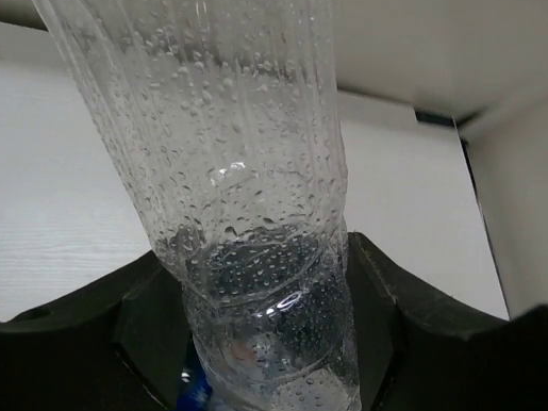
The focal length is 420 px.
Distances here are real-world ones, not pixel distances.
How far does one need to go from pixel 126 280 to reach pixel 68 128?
0.505 metres

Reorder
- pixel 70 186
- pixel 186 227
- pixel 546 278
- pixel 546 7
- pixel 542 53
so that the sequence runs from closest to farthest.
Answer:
pixel 186 227
pixel 70 186
pixel 546 7
pixel 542 53
pixel 546 278

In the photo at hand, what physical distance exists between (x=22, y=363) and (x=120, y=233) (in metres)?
0.493

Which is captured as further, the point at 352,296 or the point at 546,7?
the point at 546,7

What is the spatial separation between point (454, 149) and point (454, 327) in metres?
0.875

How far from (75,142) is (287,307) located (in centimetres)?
49.2

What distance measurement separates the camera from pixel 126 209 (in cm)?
53.2

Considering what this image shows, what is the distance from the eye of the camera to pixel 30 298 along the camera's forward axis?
18.09 inches

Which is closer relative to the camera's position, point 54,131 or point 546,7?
point 54,131

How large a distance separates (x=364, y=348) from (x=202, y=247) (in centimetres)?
5.1

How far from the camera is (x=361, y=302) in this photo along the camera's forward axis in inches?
4.55

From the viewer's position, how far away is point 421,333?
6.3 cm

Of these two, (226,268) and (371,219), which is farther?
(371,219)

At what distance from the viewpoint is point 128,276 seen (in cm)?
10.0

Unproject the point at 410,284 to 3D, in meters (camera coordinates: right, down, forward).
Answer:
(0.030, 0.018, 0.093)

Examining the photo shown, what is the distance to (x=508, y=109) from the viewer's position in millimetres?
824

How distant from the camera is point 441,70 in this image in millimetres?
702

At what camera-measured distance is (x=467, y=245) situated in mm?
776

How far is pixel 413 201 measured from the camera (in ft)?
2.465

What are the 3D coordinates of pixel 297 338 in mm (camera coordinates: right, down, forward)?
(7, 41, 131)

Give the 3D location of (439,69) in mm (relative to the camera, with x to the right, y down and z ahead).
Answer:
(285, -233, 699)

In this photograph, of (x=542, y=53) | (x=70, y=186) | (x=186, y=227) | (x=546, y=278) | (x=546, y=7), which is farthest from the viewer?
(x=546, y=278)

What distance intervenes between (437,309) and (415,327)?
1.4 cm
